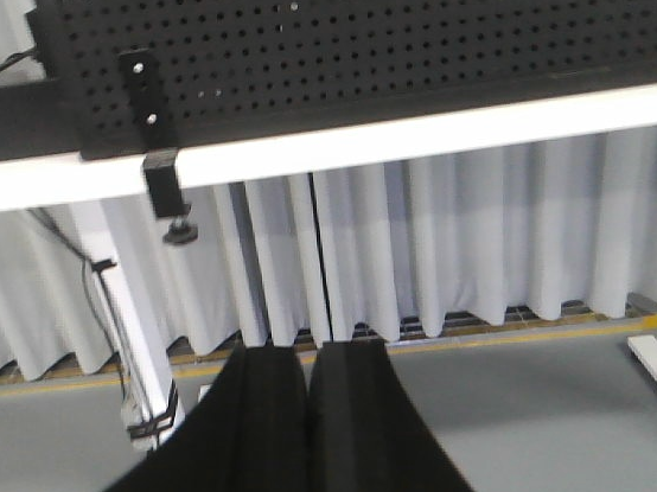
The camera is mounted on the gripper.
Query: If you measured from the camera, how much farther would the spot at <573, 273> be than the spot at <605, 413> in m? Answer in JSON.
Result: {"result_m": 0.23}
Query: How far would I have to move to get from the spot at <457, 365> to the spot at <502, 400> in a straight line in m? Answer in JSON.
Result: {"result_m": 0.14}
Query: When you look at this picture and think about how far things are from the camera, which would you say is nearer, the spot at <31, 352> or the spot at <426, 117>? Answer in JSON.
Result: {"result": "spot at <426, 117>"}
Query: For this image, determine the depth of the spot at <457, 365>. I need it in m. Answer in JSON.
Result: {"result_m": 1.47}
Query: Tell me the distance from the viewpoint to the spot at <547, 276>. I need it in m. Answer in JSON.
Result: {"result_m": 1.49}
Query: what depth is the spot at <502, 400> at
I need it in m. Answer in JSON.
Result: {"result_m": 1.36}
